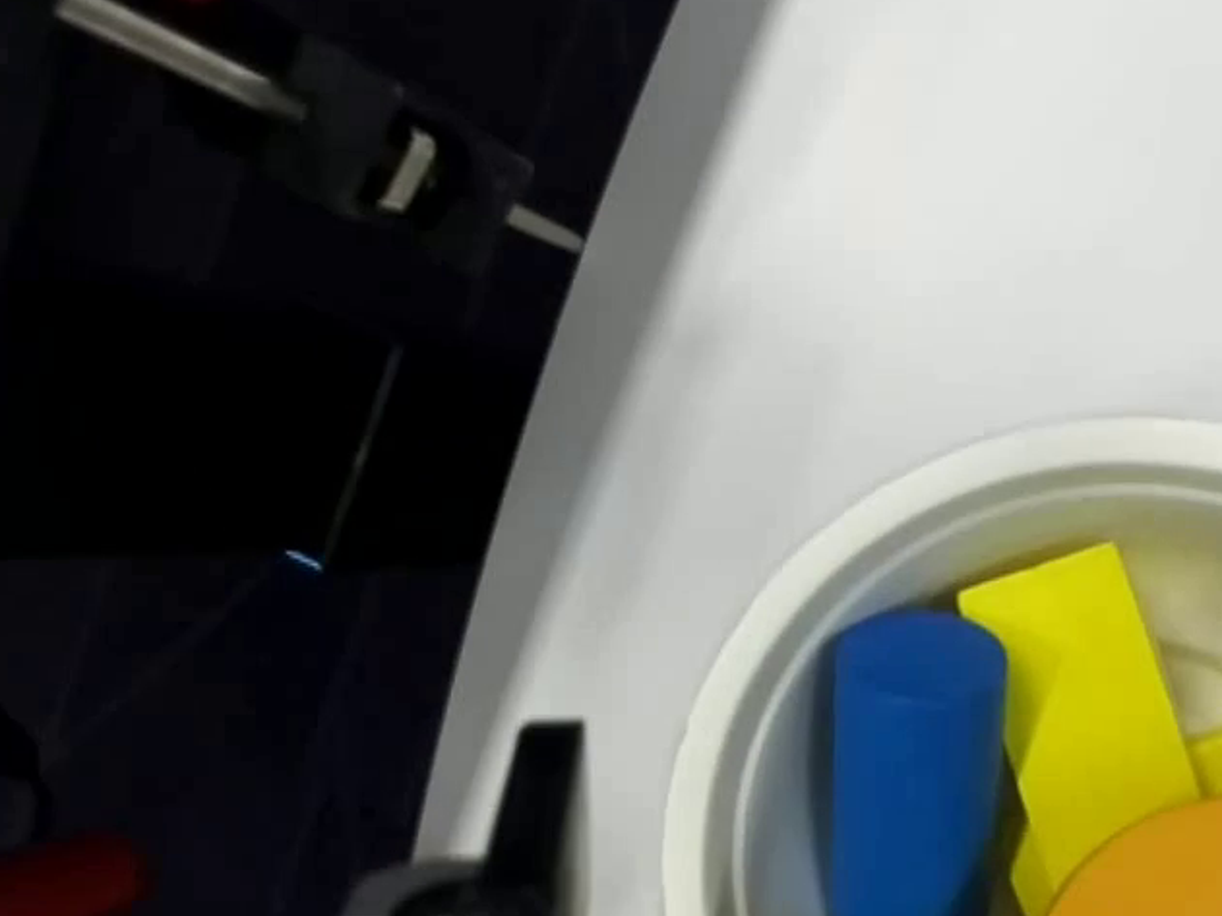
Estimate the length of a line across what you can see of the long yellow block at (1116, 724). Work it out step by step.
Physical size ≈ 2.9 cm
Edges: (1011, 759), (1175, 706)
Size in pixels = √((1175 − 1011)² + (759 − 706)²) = 172 px
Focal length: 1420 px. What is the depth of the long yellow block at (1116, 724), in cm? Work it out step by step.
Depth = focal length × physical size / size in pixels = 1420 × 2.9 / 172 = 23.9 cm
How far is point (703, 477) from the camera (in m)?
0.307
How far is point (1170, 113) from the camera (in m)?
0.274
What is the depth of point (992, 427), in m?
0.288
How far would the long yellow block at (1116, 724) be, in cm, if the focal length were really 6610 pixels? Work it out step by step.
Depth = focal length × physical size / size in pixels = 6610 × 2.9 / 172 = 111.4 cm
